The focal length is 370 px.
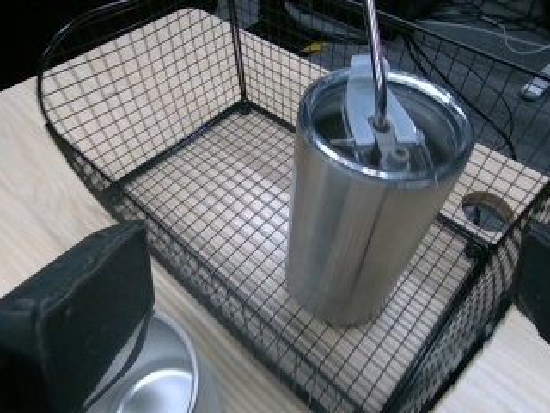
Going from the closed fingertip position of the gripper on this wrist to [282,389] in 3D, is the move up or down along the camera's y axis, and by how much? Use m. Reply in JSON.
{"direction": "down", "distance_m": 0.123}

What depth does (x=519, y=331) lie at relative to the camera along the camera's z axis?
282mm

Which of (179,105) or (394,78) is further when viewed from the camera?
(179,105)

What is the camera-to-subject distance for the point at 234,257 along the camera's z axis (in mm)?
332

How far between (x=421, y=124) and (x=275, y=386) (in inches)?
8.01

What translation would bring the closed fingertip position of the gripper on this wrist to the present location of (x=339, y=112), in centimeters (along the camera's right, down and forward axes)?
(1.7, -5.6, 7.7)

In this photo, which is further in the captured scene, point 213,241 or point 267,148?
point 267,148

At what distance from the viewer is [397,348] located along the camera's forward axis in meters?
0.275

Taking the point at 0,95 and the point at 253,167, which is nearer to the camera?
the point at 253,167

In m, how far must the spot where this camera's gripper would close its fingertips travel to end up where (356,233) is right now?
0.076

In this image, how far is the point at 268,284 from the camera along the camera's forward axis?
314mm

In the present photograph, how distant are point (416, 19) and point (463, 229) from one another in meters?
1.694

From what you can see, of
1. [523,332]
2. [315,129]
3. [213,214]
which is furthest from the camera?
[213,214]

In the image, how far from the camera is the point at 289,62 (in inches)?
20.20

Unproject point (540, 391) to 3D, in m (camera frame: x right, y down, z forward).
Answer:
(0.192, 0.134, 0.256)

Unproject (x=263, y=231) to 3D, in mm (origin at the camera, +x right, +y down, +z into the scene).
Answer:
(-10, 23, 348)

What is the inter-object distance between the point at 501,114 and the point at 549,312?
1487 mm

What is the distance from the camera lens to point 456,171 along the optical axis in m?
0.163

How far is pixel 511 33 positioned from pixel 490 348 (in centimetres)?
182.9

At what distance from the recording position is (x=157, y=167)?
0.400 metres

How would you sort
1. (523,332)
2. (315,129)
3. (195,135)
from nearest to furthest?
(315,129) < (523,332) < (195,135)

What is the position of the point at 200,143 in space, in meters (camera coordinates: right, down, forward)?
(-0.082, -0.069, 0.419)

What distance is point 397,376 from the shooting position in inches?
10.38

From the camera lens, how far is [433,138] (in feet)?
0.588

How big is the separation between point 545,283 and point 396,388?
0.714ft

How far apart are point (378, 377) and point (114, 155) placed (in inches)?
13.41

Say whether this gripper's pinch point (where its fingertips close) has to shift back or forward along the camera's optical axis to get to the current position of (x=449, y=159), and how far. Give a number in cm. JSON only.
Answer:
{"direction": "forward", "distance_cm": 5.4}
